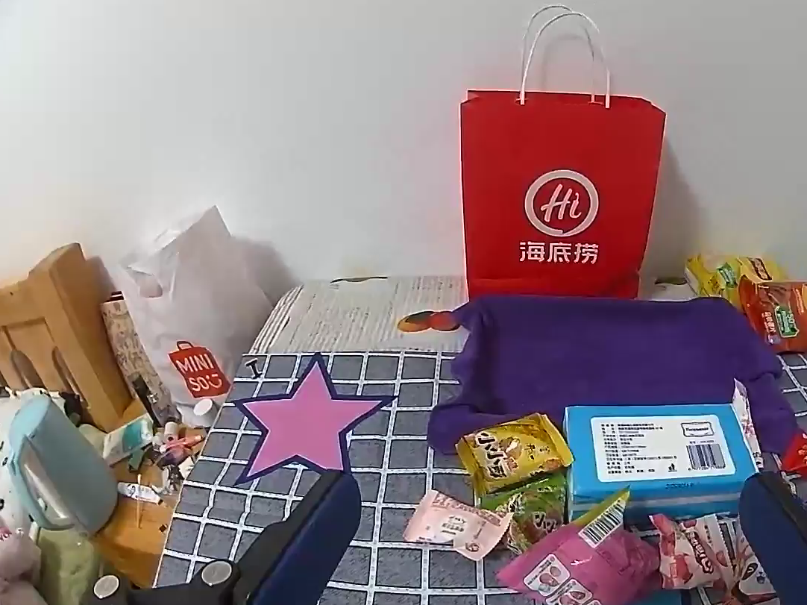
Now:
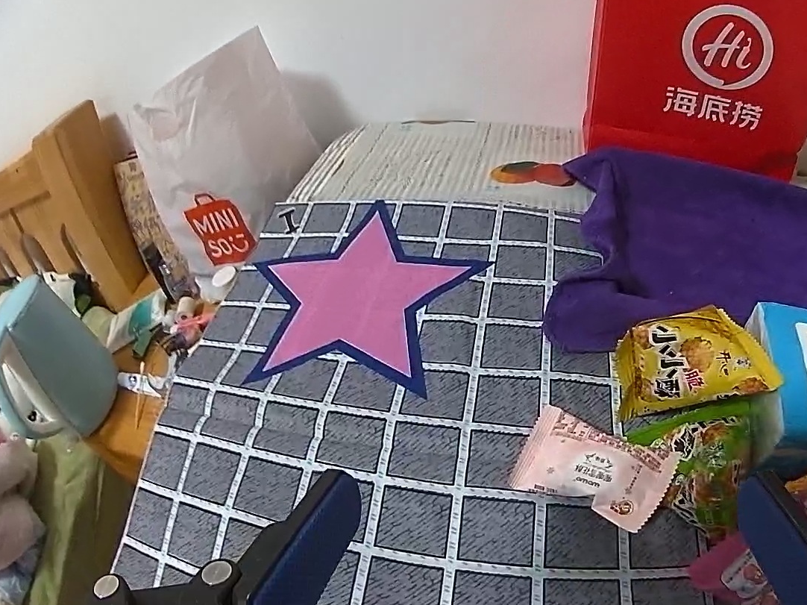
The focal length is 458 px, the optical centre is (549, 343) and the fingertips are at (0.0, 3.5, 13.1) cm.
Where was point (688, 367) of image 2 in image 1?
[506, 457]
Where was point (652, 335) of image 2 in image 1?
[478, 439]
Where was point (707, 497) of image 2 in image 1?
[519, 536]
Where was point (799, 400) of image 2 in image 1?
[585, 471]
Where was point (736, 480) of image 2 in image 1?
[539, 524]
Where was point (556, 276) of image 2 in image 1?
[436, 403]
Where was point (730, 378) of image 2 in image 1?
[535, 461]
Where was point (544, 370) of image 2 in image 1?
[428, 467]
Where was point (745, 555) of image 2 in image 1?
[539, 567]
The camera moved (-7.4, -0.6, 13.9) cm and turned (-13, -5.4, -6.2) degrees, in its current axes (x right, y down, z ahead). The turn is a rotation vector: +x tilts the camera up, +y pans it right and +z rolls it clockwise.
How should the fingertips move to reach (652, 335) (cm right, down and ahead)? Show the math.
Match in image 1: (478, 439)
Lens distortion: small
Corrected for the turn = (478, 439) rotated by (13, 5.4, 6.2) degrees = (519, 328)
Parallax in x = 519 - 652 = -133 px
Pixels from centre = 519 - 549 = -30 px
Depth = (focal length * move right - pixels from centre * move ahead) / parallax = (458 * (-7.4) - (-30) * 13.9) / (-133) = (-3389.2 - (-417)) / (-133) = -2972.2 / (-133) = 22.3 cm
Right of the camera = (x - centre x) * depth / focal length = (652 - 549) * 22.3 / 458 = 5.0 cm
Down from the camera = (y - centre y) * depth / focal length = (335 - 343) * 22.3 / 458 = -0.4 cm
From the fingertips = (right, down, depth) - fingertips = (5.0, -0.4, 22.3) - (0.0, 3.5, 13.1) = (5.0, -3.9, 9.2) cm
Between the fingers? no
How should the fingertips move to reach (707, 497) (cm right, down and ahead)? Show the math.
Match in image 1: (519, 536)
Lens distortion: too large to triangulate
Depth by eye ~ 18.9 cm
Right of the camera ~ 7.1 cm
Down from the camera ~ 7.0 cm
From the fingertips = (right, down, depth) - fingertips = (7.1, 7.0, 18.9) - (0.0, 3.5, 13.1) = (7.1, 3.5, 5.8) cm
Between the fingers? no
